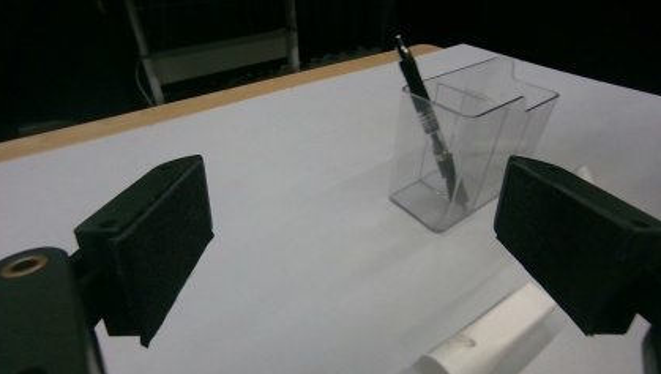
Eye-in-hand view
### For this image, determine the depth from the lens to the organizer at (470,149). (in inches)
about 9.0 inches

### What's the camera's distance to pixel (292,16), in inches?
about 71.7 inches

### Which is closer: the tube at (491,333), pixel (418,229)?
the tube at (491,333)

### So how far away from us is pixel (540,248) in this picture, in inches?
about 3.0 inches

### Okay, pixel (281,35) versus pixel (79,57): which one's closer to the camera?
pixel (79,57)

